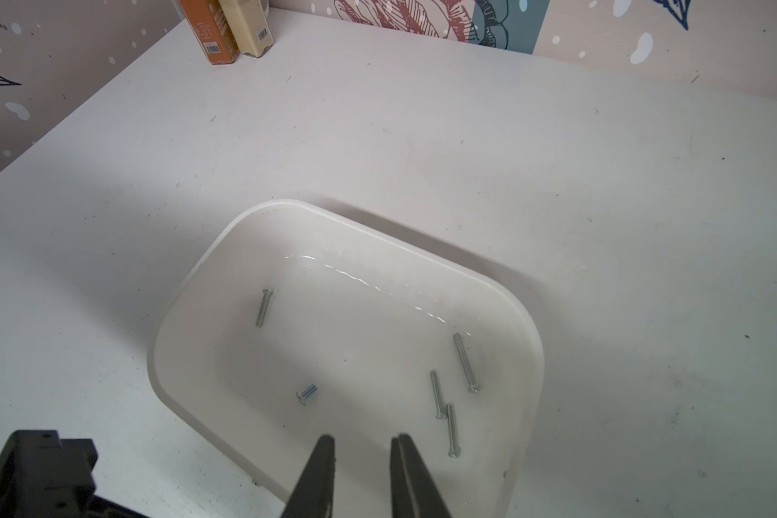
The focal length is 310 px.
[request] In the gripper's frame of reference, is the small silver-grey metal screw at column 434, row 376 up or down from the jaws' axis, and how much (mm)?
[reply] 89 millimeters down
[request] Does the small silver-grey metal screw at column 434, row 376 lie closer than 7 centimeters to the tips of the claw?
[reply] nope
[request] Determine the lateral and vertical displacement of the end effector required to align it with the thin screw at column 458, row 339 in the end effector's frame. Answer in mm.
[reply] 81 millimeters right and 72 millimeters down
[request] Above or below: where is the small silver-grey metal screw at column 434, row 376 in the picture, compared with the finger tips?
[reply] above
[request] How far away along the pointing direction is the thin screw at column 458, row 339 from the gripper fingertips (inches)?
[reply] around 5.7 inches
